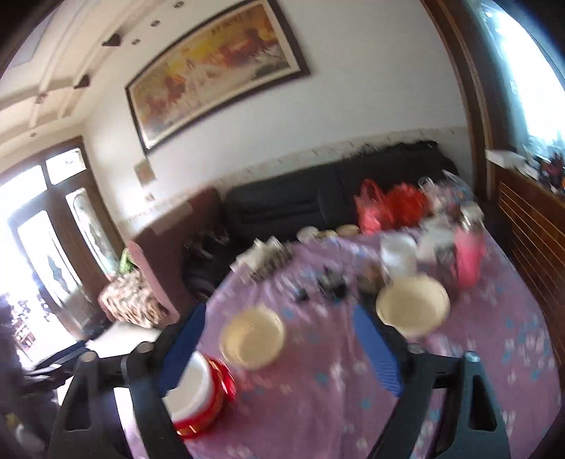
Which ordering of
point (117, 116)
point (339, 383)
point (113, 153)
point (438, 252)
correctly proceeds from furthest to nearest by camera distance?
1. point (113, 153)
2. point (117, 116)
3. point (438, 252)
4. point (339, 383)

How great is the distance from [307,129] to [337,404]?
5.539 ft

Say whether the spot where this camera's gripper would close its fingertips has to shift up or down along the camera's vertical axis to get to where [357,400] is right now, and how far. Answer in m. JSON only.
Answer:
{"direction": "down", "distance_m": 0.219}

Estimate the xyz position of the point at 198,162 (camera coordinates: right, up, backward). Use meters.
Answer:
(-0.783, 0.782, -1.892)

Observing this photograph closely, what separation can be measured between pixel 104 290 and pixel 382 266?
290.5 cm

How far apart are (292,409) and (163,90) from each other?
250.6cm

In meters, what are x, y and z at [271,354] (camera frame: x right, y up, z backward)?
(-0.015, -0.205, -0.365)

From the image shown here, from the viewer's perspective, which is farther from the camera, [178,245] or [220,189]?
[220,189]

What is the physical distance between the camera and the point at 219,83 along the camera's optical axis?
1429mm

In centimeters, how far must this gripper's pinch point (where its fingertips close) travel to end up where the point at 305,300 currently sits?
41.7

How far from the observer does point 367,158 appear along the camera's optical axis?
1334mm

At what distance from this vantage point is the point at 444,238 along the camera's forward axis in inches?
19.48

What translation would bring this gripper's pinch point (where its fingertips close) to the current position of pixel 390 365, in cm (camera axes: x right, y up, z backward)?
(4.2, -1.1, 6.3)

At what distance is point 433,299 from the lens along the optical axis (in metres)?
0.338

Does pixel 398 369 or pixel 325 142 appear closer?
pixel 398 369

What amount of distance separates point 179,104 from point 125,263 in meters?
1.984

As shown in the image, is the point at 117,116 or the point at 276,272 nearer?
the point at 276,272

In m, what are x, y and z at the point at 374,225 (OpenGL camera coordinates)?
(0.525, 0.099, -1.110)

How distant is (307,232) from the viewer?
149.5 centimetres

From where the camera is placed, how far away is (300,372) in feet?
1.168

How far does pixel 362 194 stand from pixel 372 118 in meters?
0.751

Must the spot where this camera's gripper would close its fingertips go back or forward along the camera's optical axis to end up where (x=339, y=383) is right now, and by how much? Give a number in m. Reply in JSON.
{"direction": "forward", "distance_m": 0.178}

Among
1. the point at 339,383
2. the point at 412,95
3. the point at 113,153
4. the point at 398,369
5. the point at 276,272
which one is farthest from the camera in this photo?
the point at 113,153

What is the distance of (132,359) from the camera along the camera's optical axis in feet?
0.202

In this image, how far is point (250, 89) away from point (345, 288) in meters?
1.672

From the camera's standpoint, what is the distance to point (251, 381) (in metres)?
0.366

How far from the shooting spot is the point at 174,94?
1.539 metres
